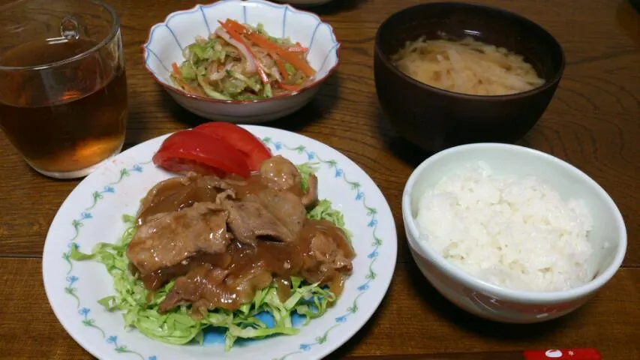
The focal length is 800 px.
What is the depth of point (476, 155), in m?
0.499
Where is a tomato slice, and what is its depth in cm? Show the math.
Pixel: (200, 154)
Endpoints: (159, 148), (246, 162)
Span in the image = √((246 - 159)² + (162 - 148)²) = 88 px
Real span ≈ 5.6 cm
Depth = focal length × real span / span in the image = 800 × 5.6 / 88 = 50.9 cm
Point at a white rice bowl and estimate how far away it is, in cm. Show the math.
Pixel: (507, 229)
Endpoints: (420, 199), (588, 256)
Span in the image = √((588 - 420)² + (256 - 199)²) = 177 px
Real span ≈ 10.3 cm
Depth = focal length × real span / span in the image = 800 × 10.3 / 177 = 46.6 cm
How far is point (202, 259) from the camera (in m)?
0.451
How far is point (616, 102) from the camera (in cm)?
65.0
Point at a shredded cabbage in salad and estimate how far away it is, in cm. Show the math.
Pixel: (224, 319)
Endpoints: (98, 301), (330, 292)
Span in the image = √((330 - 98)² + (301 - 292)²) = 232 px
Real span ≈ 13.1 cm
Depth = focal length × real span / span in the image = 800 × 13.1 / 232 = 45.2 cm
